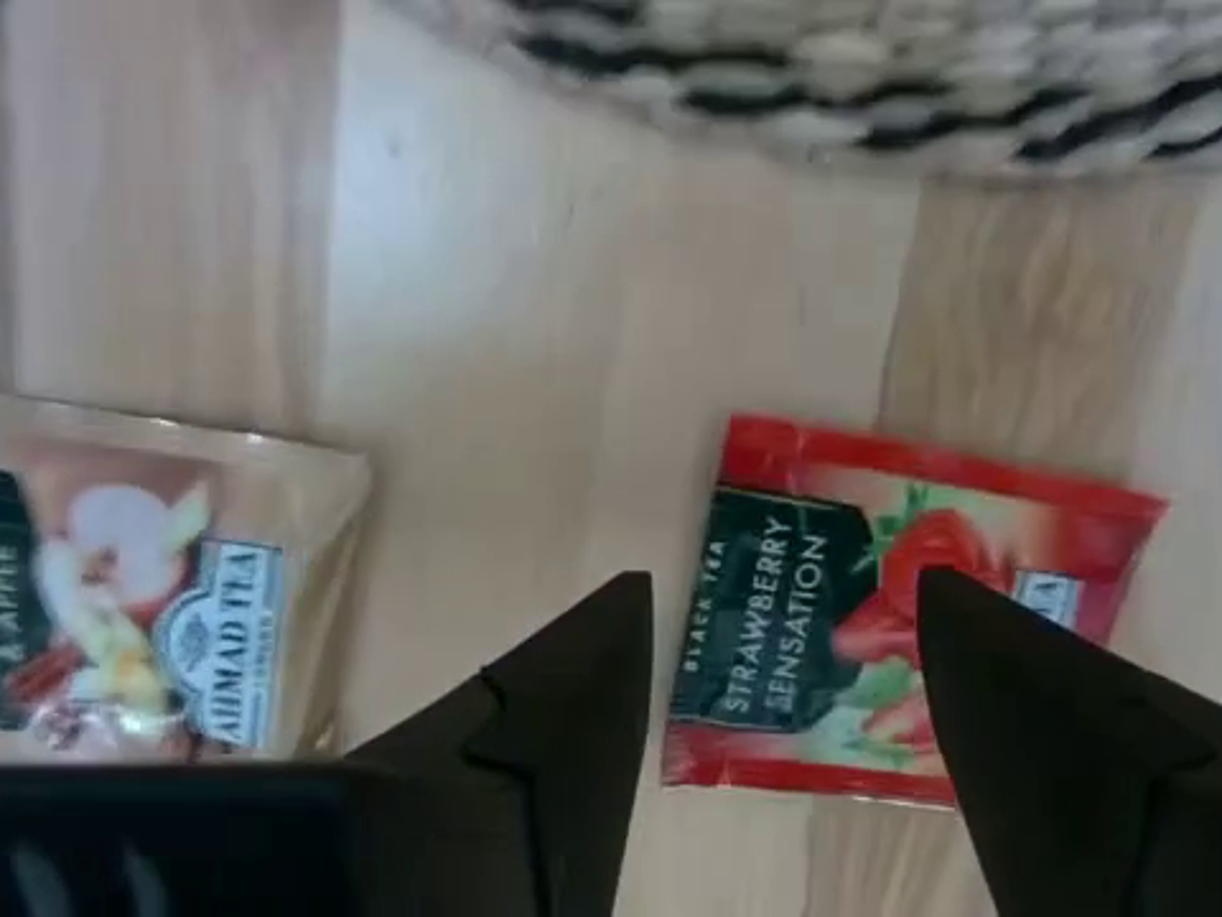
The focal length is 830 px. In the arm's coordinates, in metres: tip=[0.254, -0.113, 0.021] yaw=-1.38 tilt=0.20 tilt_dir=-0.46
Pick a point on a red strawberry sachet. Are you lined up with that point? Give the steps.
Red strawberry sachet: at (849, 510)
Spot straight below the gripper: (763, 561)
Gap right in the picture: about 0.015 m
Gap up in the picture: about 0.007 m
Picture right, in the arm's axes = (cos(yaw), sin(yaw)) = (cos(-1.38), sin(-1.38)) = (0.190, -0.982)
Picture up, in the arm's axes = (-sin(yaw), cos(yaw)) = (0.982, 0.190)
Move = gap right * picture right + gap up * picture up = 0.015 * (0.190, -0.982) + 0.007 * (0.982, 0.190) = (0.010, -0.013) m
New position = tip + move = (0.254, -0.113) + (0.010, -0.013) = (0.264, -0.126) m
Distance to move = sqrt(0.010^2 + (-0.013)^2) = 0.016 m
Lined up (within 0.02 m)? 0.016 < 0.02, so yes
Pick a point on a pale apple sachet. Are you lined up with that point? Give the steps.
Pale apple sachet: at (126, 546)
Spot straight below the gripper: (763, 561)
Gap right in the picture: about -0.096 m
Gap up in the picture: about 0.005 m
Picture right, in the arm's axes = (cos(yaw), sin(yaw)) = (cos(-1.38), sin(-1.38)) = (0.190, -0.982)
Picture up, in the arm's axes = (-sin(yaw), cos(yaw)) = (0.982, 0.190)
Move = gap right * picture right + gap up * picture up = -0.096 * (0.190, -0.982) + 0.005 * (0.982, 0.190) = (-0.013, 0.095) m
New position = tip + move = (0.254, -0.113) + (-0.013, 0.095) = (0.241, -0.018) m
Distance to move = sqrt((-0.013)^2 + 0.095^2) = 0.096 m
Lined up (within 0.02 m)? 0.096 >= 0.02, so no
